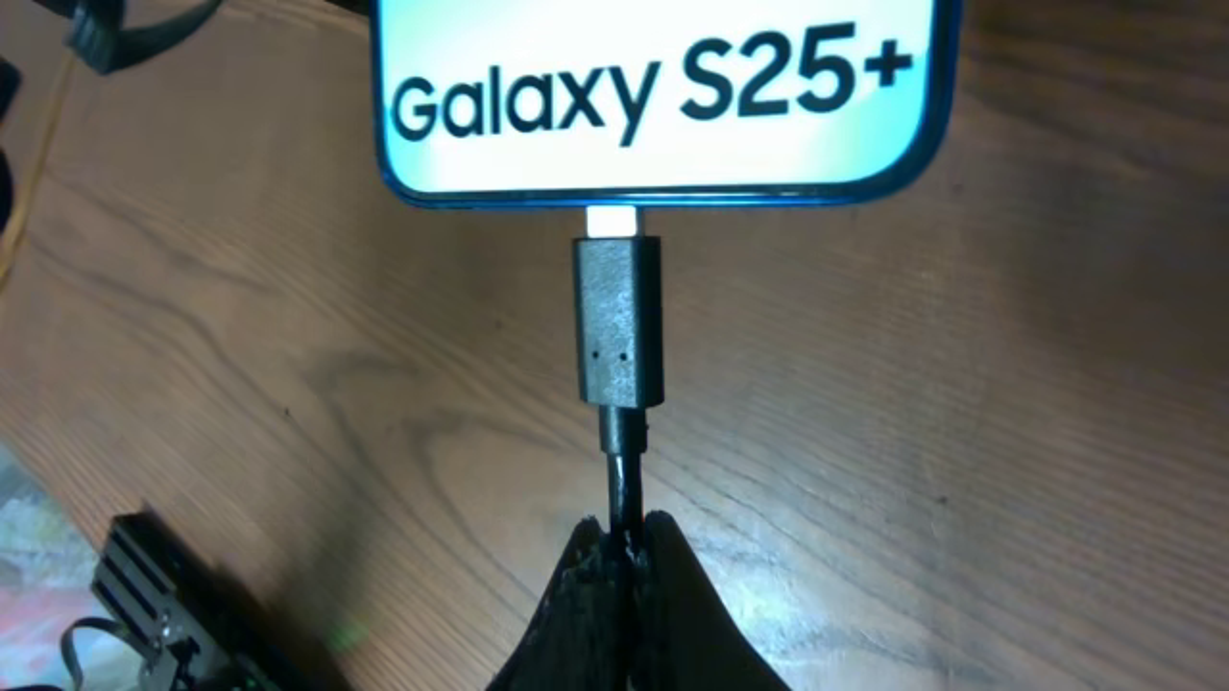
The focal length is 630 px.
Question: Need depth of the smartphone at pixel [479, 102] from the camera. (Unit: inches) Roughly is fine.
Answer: approx. 3 inches

